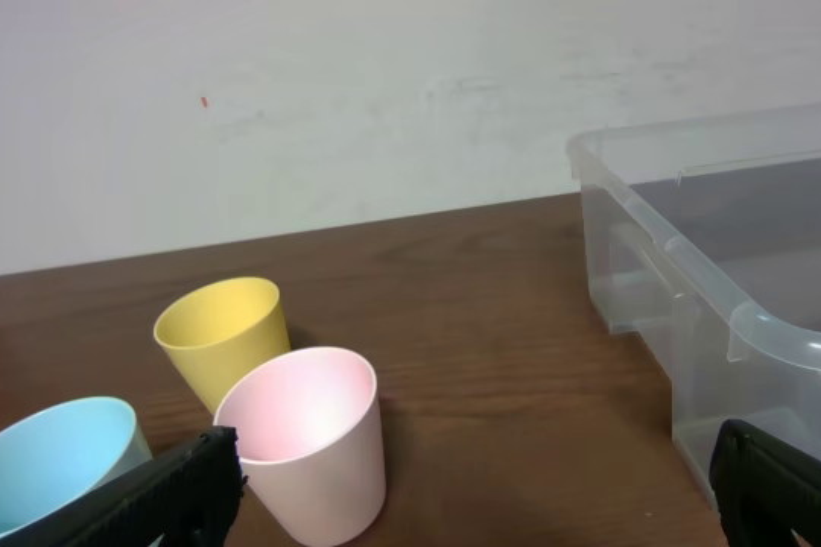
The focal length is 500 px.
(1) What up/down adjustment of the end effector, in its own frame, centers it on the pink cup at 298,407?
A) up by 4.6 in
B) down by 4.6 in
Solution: B)
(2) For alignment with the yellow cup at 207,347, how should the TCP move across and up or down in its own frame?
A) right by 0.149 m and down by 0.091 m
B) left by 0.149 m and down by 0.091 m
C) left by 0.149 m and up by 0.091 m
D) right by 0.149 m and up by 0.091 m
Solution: B)
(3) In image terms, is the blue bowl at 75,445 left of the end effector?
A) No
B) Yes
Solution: B)
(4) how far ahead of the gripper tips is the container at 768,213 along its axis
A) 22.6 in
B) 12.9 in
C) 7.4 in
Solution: B)
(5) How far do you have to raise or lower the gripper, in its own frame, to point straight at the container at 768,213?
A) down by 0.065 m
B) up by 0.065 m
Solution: A)
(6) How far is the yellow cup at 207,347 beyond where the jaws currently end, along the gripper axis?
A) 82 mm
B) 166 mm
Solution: B)
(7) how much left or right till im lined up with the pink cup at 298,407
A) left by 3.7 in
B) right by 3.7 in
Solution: A)
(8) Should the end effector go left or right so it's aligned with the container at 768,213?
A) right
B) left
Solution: A)
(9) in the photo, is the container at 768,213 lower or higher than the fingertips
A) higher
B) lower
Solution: A)
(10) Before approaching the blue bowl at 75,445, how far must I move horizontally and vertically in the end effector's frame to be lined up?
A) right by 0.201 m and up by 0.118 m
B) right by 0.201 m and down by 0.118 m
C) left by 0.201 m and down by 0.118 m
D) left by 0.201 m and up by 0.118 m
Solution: C)
